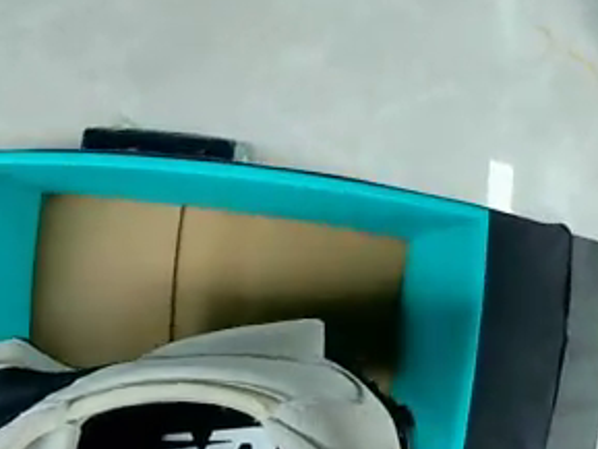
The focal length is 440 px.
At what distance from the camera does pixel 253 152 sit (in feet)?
3.86

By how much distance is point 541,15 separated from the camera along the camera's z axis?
139.2 centimetres

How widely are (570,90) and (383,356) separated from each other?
1.49 meters

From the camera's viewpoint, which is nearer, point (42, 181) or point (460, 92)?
point (42, 181)

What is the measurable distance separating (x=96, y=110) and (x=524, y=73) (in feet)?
4.56

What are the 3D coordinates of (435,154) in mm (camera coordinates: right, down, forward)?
(400, -219, 1250)

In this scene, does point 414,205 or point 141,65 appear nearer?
point 414,205

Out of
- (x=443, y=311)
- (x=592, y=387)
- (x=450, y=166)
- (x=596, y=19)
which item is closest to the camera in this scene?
(x=443, y=311)

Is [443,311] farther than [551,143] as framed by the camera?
No

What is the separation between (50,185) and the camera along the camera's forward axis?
12.72 inches

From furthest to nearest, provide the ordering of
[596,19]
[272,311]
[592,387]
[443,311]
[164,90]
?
1. [596,19]
2. [164,90]
3. [592,387]
4. [272,311]
5. [443,311]

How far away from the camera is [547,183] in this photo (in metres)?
1.30

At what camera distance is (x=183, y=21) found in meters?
1.21

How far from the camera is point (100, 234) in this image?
36.9 centimetres

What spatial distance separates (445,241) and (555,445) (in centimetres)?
32.9

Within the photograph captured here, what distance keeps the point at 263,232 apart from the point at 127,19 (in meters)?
1.17

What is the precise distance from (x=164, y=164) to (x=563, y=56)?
1.69m

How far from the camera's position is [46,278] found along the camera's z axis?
0.36 m

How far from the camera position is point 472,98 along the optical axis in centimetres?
129.4

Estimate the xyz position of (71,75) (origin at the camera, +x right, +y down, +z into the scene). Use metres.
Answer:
(-0.703, -0.473, 1.147)

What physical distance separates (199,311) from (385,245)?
181mm

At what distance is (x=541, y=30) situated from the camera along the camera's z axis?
1.38m

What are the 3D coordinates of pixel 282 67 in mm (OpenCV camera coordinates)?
(-61, -462, 1222)
